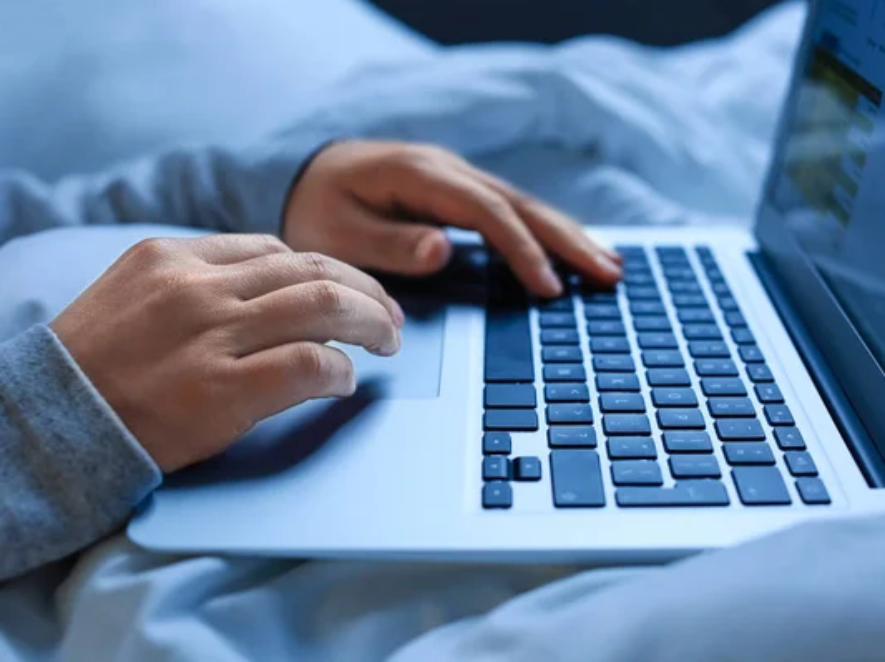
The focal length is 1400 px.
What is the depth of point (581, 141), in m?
0.70
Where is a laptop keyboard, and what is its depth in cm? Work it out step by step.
Pixel: (638, 395)
Endpoints: (485, 355), (804, 442)
Size in the image = √((804 - 485)² + (442 - 355)²) = 331 px
Real size ≈ 11.2 cm
Distance from the camera = focal length × real size / size in the image = 1400 × 11.2 / 331 = 47.4 cm
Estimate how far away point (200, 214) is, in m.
0.64
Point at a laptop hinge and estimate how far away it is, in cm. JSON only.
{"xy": [826, 380], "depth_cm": 49.5}
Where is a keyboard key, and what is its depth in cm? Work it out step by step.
Pixel: (674, 495)
Endpoints: (616, 498), (726, 493)
Size in the image = √((726 - 616)² + (498 - 493)²) = 110 px
Real size ≈ 3.3 cm
Distance from the camera = focal length × real size / size in the image = 1400 × 3.3 / 110 = 42.0 cm
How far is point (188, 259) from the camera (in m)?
0.46
